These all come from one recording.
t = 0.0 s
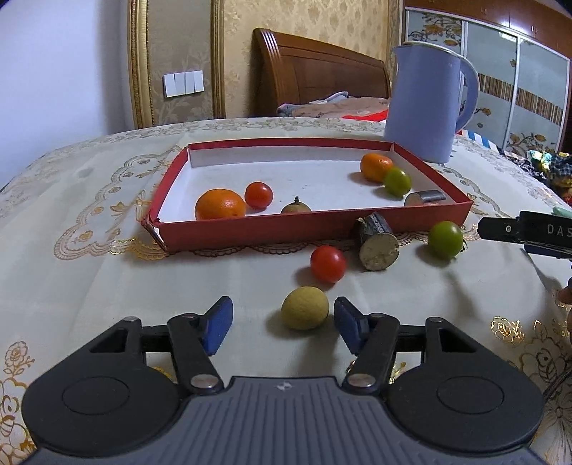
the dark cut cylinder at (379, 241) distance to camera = 19 centimetres
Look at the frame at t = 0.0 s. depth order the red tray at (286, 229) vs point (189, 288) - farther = the red tray at (286, 229)
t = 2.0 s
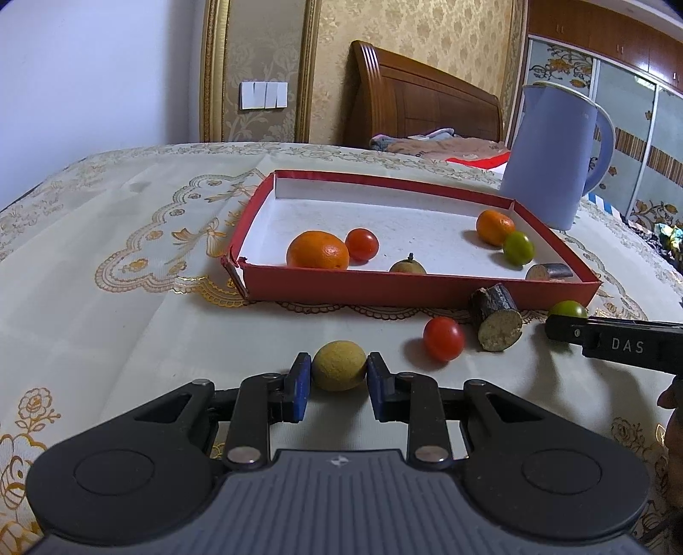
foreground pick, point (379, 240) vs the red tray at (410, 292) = the red tray at (410, 292)
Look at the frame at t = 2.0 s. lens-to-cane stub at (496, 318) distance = 19 centimetres
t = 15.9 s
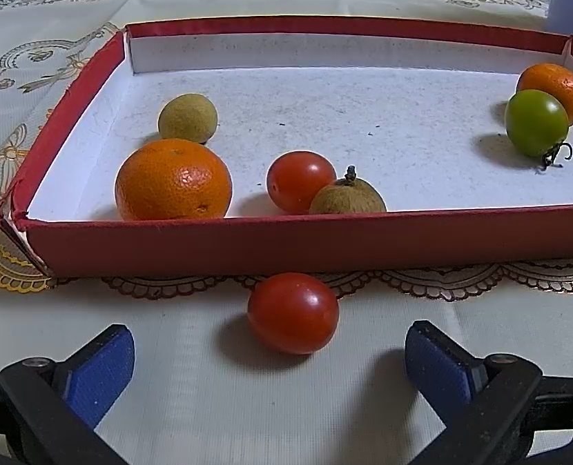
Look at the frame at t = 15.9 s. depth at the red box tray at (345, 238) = 17 centimetres
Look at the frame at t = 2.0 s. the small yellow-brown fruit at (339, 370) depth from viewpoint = 14 centimetres
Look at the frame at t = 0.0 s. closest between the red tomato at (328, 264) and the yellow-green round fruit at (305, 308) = the yellow-green round fruit
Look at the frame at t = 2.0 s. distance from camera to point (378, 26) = 105 centimetres
